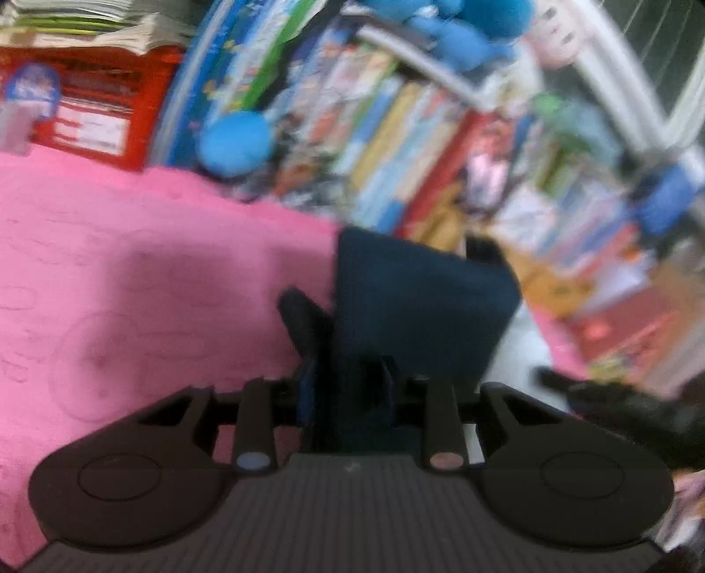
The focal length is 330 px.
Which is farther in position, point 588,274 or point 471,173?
point 588,274

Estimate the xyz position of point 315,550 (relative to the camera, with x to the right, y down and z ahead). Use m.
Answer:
(-0.006, 0.041, 0.038)

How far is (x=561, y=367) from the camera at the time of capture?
0.463 meters

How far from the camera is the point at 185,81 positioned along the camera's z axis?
9.70 inches

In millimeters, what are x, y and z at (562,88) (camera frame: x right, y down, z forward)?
(411, -383, 453)

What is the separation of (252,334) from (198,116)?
23.4 cm

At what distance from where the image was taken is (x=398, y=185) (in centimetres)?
42.8

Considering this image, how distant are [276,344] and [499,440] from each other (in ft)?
0.580

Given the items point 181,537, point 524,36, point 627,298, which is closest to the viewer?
point 181,537

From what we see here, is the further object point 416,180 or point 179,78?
point 416,180

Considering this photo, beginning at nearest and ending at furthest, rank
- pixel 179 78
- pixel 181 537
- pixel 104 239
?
1. pixel 181 537
2. pixel 104 239
3. pixel 179 78

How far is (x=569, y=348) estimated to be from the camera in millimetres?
545

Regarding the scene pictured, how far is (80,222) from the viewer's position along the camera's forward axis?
7.59 inches

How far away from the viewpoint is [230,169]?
29.2 cm

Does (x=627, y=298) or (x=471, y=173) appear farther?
(x=627, y=298)

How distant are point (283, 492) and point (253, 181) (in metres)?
0.328

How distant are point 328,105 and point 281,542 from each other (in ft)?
1.273

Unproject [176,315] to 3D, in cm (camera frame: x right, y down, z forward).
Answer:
(-11.5, 2.0, 19.4)

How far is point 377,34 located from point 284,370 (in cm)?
34.7

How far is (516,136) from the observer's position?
0.432 meters

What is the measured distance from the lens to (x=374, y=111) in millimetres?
364

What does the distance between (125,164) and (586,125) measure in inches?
28.39

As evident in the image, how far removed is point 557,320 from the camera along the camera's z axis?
0.617 metres
